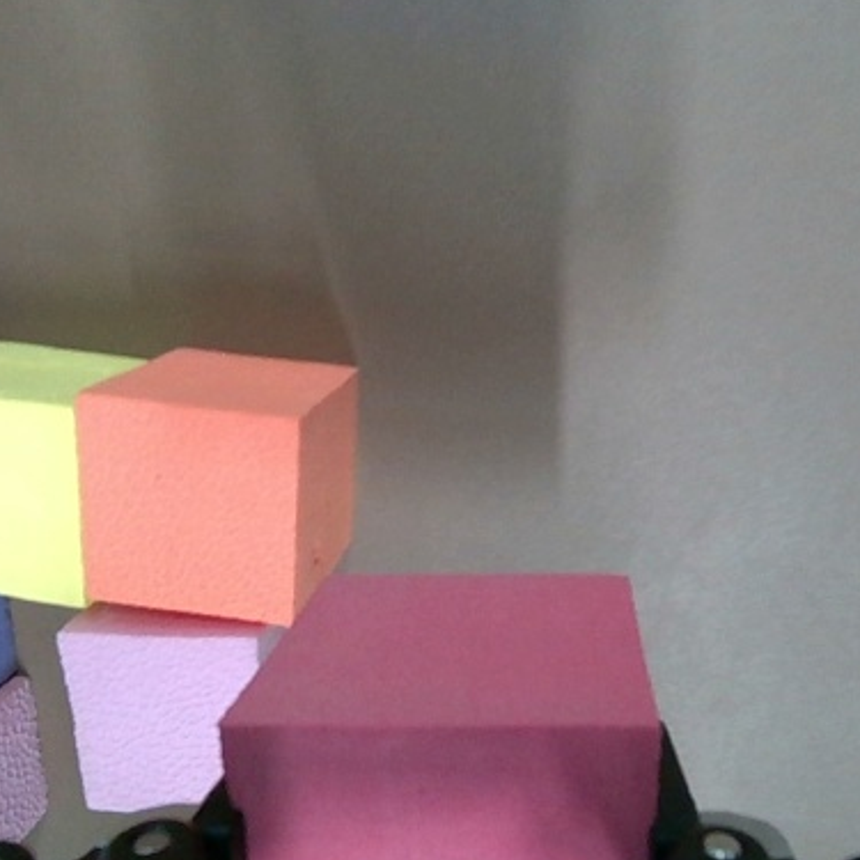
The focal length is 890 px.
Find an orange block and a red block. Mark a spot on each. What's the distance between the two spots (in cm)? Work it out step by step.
Orange block: pixel (216, 455), depth ≈ 22.9 cm
Red block: pixel (446, 741), depth ≈ 12.2 cm
Offset across the image ≈ 7.9 cm
Depth offset = 22.9 - 12.2 = 10.7 cm
Distance = sqrt(offset across the image^2 + depth offset^2) = sqrt(7.9^2 + 10.7^2) = 13.3 cm
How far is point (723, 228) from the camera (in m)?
0.259
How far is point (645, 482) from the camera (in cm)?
28.4
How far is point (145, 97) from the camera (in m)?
0.263
